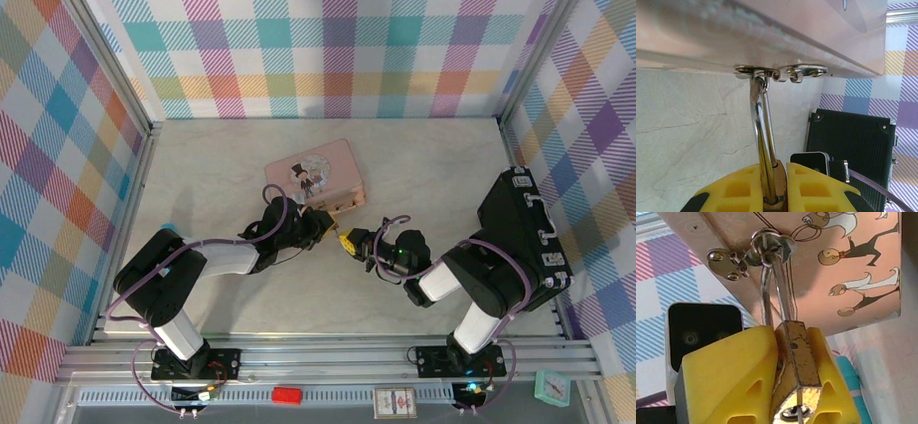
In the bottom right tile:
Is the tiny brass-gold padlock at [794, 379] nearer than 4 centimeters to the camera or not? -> no
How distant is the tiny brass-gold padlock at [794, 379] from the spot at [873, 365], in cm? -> 34.9 centimeters
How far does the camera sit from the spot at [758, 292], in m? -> 0.177 meters
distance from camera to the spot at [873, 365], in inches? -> 16.8 inches
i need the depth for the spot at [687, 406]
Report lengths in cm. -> 11.3 centimeters
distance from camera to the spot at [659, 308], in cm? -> 80.0 centimeters
